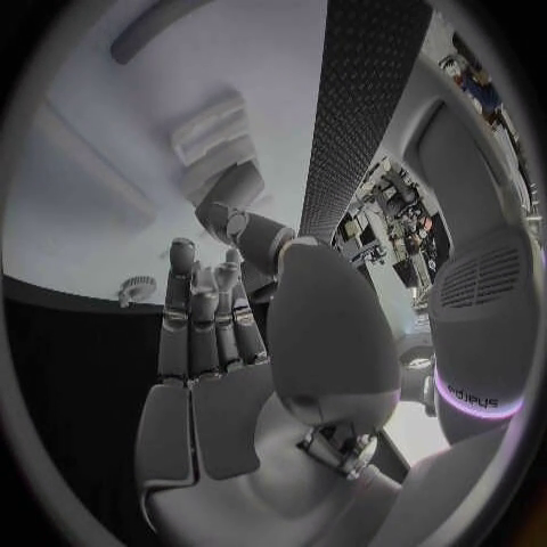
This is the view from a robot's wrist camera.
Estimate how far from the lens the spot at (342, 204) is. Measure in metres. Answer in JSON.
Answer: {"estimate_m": 0.320}
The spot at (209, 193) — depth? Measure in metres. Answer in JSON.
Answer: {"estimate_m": 0.131}
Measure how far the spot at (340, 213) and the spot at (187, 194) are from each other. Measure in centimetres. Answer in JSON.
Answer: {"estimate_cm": 35.3}
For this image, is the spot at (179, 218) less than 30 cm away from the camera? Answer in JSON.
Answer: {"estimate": true}
